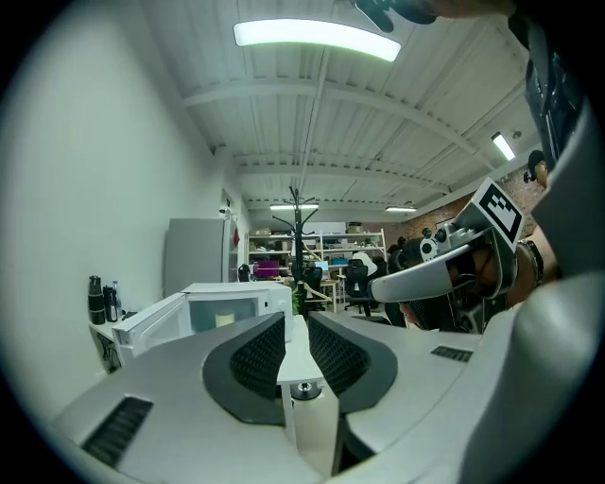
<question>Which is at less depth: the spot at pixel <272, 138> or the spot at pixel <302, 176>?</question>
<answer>The spot at pixel <272, 138>.</answer>
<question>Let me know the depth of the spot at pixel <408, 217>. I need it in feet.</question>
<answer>~14.6 ft.</answer>
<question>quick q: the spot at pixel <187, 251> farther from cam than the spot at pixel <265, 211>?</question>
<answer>No.</answer>
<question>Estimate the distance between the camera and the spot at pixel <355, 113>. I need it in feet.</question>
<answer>~4.7 ft.</answer>
